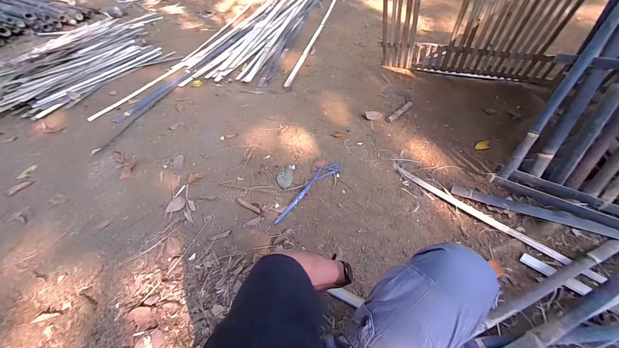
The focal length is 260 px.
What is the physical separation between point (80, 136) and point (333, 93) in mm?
1526

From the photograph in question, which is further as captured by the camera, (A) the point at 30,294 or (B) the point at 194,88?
(B) the point at 194,88

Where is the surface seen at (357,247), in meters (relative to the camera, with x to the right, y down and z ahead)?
(0.177, 0.269, 0.964)

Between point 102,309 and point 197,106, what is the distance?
1174 millimetres

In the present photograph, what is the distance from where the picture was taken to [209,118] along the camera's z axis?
155.9 cm

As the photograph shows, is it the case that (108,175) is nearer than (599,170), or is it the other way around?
(599,170)

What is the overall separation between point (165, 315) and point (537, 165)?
1.448 metres

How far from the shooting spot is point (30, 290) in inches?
38.66

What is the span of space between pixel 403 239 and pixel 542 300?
17.15 inches

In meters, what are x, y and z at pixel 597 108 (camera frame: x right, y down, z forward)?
(0.956, -0.216, 0.867)

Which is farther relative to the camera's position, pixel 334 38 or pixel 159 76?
pixel 334 38

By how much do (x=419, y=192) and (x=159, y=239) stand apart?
108.9 cm

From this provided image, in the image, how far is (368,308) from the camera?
1.633 feet

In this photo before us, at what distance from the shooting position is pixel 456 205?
1078 millimetres

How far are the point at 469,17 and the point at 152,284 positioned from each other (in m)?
1.852

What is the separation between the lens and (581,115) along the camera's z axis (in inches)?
35.40

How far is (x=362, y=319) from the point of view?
48.7 cm

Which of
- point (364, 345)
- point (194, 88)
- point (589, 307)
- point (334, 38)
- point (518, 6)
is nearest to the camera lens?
point (364, 345)

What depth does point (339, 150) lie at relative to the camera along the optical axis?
1.290m

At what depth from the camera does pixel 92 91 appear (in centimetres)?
177.9

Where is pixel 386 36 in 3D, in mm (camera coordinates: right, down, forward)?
(457, -821, 1557)

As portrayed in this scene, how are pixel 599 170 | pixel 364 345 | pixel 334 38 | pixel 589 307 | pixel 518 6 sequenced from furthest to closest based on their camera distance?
1. pixel 334 38
2. pixel 518 6
3. pixel 599 170
4. pixel 589 307
5. pixel 364 345

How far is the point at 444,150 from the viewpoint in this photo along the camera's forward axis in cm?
130.6
